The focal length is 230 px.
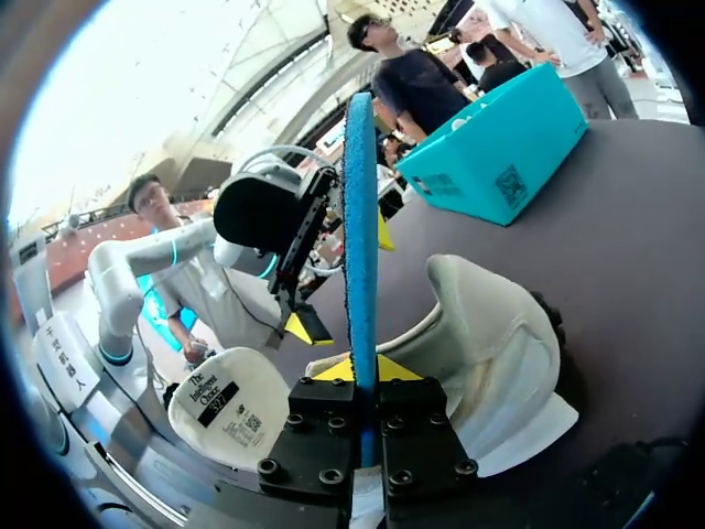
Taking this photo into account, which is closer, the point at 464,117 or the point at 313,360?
the point at 313,360

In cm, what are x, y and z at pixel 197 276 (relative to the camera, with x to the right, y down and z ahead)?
(-71.4, 2.0, 77.9)

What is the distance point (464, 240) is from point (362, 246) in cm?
30.5

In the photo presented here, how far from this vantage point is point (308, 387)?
0.08m

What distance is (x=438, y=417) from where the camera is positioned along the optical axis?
0.07 m

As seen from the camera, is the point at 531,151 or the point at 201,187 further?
the point at 201,187

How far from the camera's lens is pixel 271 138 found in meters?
5.60

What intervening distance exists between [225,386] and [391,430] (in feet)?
0.34

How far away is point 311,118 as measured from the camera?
560.9 centimetres

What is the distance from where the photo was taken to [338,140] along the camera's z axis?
6072 mm

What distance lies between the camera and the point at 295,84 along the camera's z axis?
4.46 meters

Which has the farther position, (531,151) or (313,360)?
(313,360)

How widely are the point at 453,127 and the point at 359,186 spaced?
1.860ft

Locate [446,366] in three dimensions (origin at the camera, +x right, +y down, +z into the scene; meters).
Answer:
(0.047, 0.057, 0.126)

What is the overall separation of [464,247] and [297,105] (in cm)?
705.7

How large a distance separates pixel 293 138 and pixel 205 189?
9.957 ft

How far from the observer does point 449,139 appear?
0.734 ft

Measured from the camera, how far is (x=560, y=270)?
0.515 feet

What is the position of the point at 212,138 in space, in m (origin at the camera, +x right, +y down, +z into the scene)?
(-3.936, -3.340, 4.129)

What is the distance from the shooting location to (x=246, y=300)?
854 millimetres

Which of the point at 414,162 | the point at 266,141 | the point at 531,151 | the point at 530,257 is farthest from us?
the point at 266,141

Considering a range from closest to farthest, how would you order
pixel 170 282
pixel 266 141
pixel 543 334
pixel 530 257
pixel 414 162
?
1. pixel 543 334
2. pixel 530 257
3. pixel 414 162
4. pixel 170 282
5. pixel 266 141

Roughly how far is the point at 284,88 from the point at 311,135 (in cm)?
182.6
